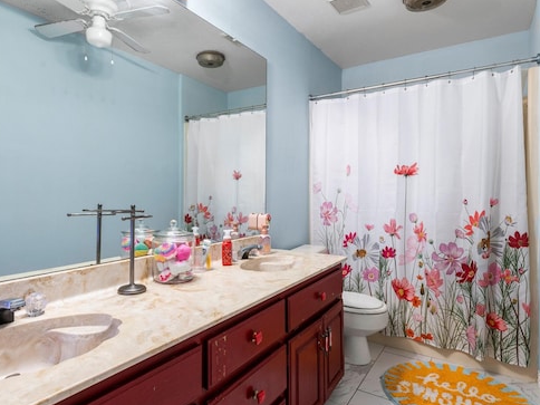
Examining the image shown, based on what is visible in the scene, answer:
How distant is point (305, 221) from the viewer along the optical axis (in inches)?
106

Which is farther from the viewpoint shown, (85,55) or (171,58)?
(171,58)

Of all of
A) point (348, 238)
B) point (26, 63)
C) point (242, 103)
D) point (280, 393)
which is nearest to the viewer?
point (26, 63)

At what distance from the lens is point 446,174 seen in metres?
2.31

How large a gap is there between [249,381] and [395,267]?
65.7 inches

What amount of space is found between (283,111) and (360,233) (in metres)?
1.08

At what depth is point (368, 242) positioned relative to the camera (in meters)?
2.55

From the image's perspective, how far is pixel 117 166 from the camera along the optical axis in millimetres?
1286

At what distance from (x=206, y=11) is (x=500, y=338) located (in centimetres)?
262

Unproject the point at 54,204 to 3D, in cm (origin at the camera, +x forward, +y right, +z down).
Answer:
(108, -74, 1)

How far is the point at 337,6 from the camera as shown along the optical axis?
228cm

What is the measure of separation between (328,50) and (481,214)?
5.88ft

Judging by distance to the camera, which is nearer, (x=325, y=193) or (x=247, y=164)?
(x=247, y=164)

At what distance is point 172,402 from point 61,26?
4.03ft

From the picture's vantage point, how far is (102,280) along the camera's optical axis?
118 centimetres

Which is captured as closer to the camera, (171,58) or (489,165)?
(171,58)

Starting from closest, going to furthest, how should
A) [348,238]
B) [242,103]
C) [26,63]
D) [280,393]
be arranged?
[26,63] → [280,393] → [242,103] → [348,238]

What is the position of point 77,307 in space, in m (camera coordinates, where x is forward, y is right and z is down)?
(1.02, -0.62, 0.34)

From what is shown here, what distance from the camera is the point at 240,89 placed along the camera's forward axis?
2017mm

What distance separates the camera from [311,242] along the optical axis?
108 inches

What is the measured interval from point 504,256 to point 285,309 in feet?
5.31

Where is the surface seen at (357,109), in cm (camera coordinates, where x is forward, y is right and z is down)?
(258, 66, -71)

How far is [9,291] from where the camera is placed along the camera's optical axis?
0.94m
